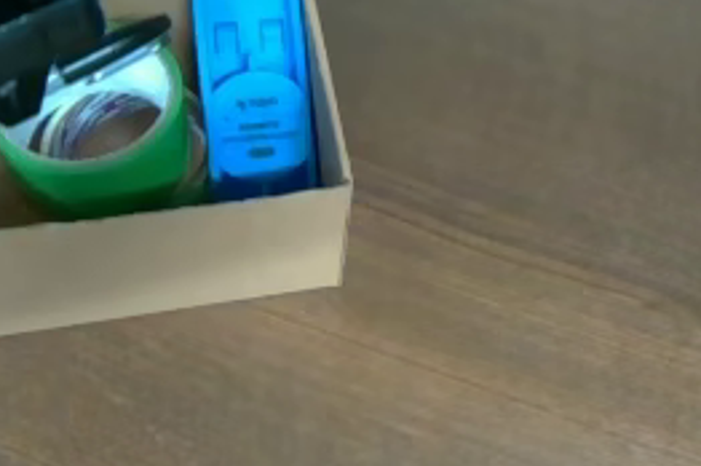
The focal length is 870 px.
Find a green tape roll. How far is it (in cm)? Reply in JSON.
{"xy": [119, 183], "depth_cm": 39.7}
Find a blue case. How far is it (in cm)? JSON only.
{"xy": [247, 12], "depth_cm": 43.5}
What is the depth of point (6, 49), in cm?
25.4
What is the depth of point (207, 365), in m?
0.41
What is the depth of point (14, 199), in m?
0.45
